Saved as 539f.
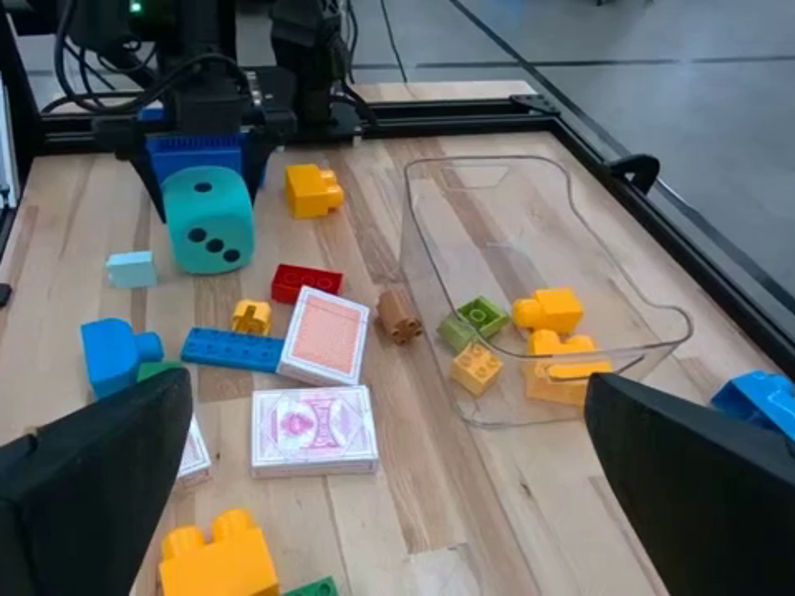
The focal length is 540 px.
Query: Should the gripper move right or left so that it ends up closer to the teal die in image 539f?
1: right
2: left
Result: 2
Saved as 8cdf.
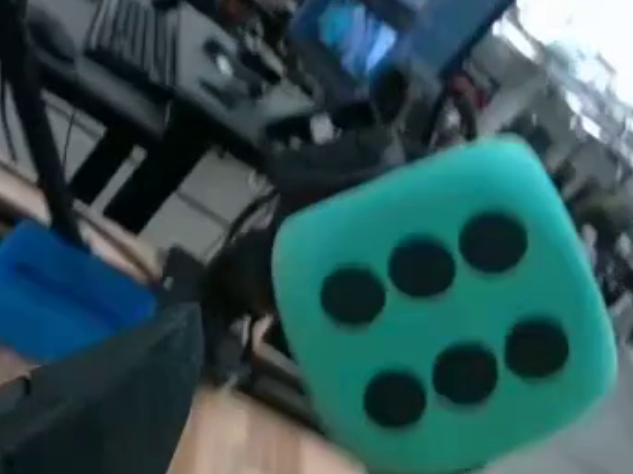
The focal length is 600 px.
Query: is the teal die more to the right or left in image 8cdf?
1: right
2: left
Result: 1
